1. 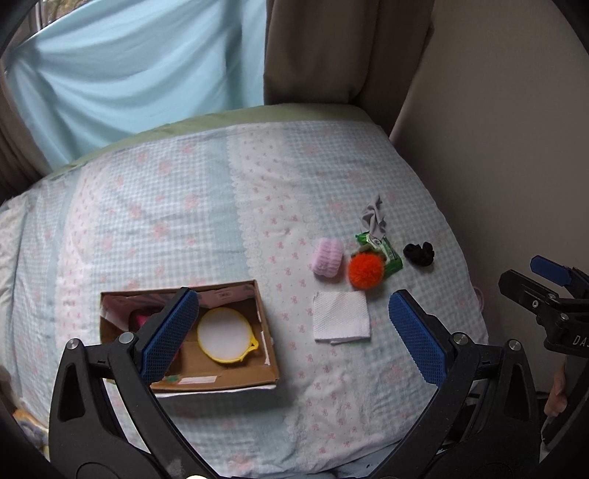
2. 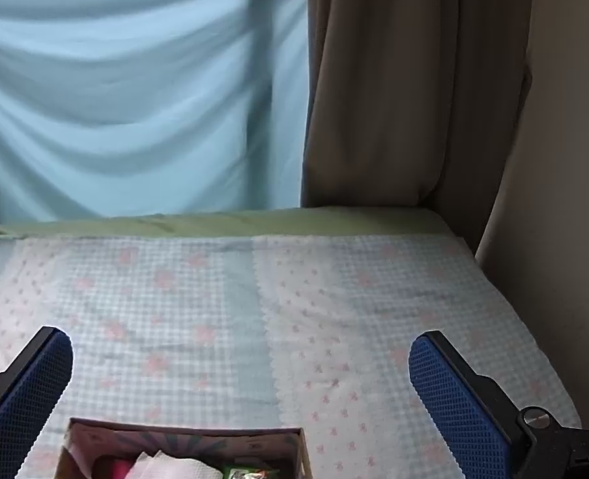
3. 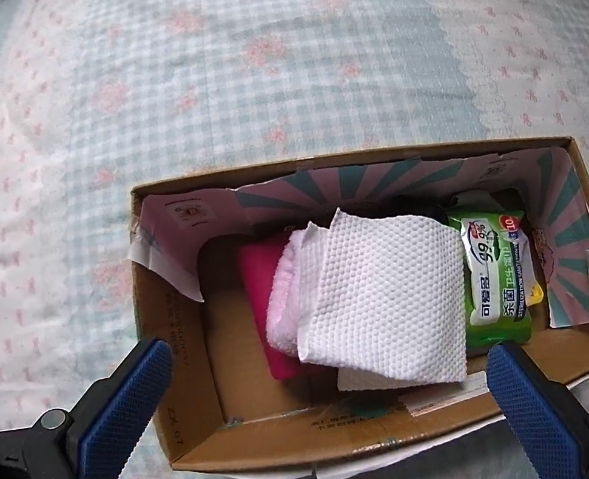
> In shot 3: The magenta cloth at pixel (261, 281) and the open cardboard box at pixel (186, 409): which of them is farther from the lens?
The magenta cloth
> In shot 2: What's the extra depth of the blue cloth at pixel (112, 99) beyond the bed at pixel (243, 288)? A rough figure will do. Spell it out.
Seventeen centimetres
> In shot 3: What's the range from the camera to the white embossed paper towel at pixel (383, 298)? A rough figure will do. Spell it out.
Twenty-one centimetres
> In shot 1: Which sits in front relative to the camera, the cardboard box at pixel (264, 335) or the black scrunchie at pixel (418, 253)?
The cardboard box
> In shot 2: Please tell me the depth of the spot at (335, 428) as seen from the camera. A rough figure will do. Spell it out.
Fifty-nine centimetres
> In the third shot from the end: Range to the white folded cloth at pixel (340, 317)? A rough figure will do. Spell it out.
Forty-two centimetres
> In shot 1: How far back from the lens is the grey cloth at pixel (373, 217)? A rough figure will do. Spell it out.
Fifty centimetres
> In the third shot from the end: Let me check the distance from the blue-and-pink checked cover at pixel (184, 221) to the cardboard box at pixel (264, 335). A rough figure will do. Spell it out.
Thirty-four centimetres
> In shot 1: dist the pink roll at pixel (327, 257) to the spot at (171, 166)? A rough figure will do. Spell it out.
Fifty centimetres
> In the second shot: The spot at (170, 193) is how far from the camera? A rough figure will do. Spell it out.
One hundred twenty-one centimetres
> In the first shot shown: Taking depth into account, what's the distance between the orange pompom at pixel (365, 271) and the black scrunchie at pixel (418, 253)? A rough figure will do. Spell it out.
Sixteen centimetres
